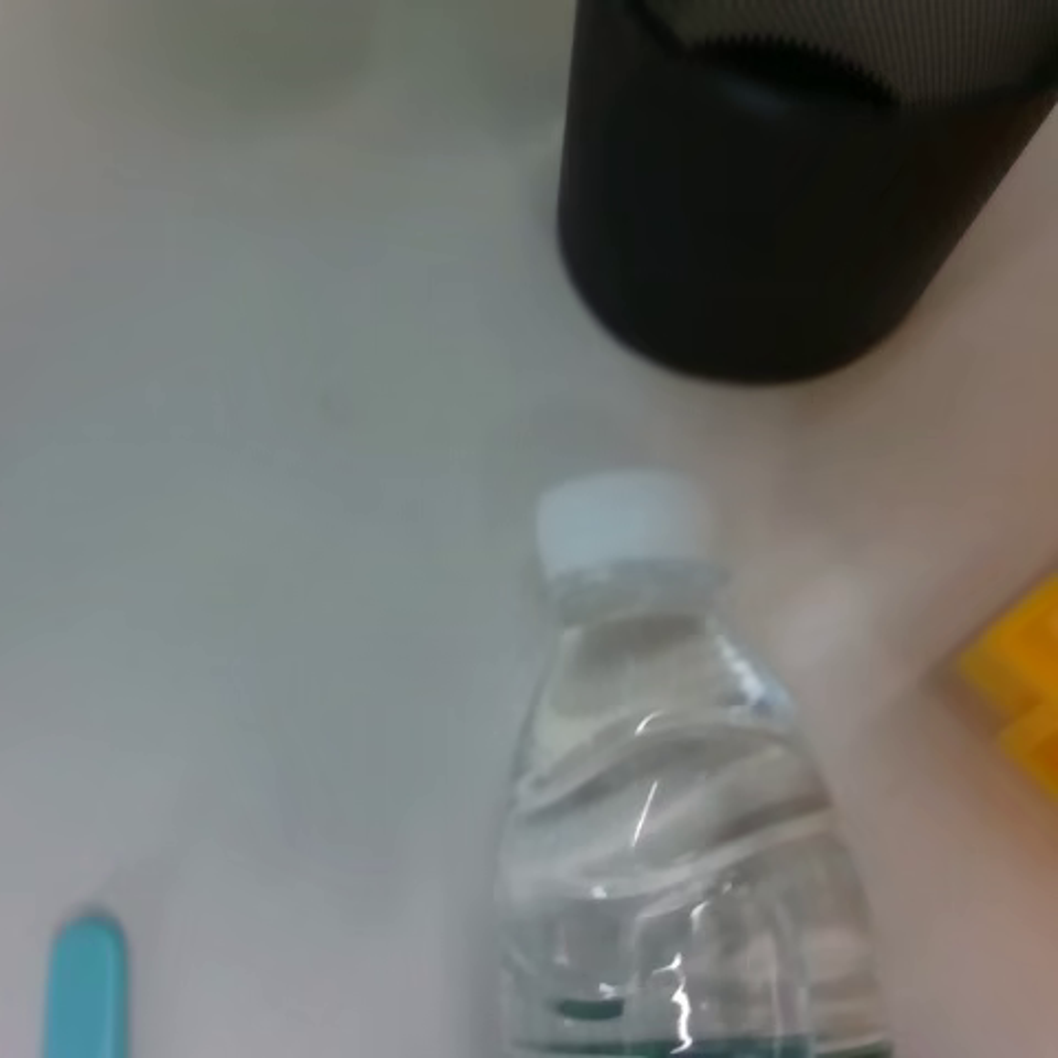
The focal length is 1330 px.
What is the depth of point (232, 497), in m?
0.280
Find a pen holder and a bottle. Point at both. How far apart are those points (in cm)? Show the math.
Pen holder: at (783, 179), depth ~ 20.5 cm
Bottle: at (673, 818), depth ~ 24.4 cm
Difference across the image ~ 10.6 cm
Depth difference = 24.4 - 20.5 = 3.9 cm
Distance = sqrt(difference across the image**2 + depth difference**2) = sqrt(10.6**2 + 3.9**2) = 11.3 cm
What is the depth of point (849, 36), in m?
0.285
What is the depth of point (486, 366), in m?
0.284
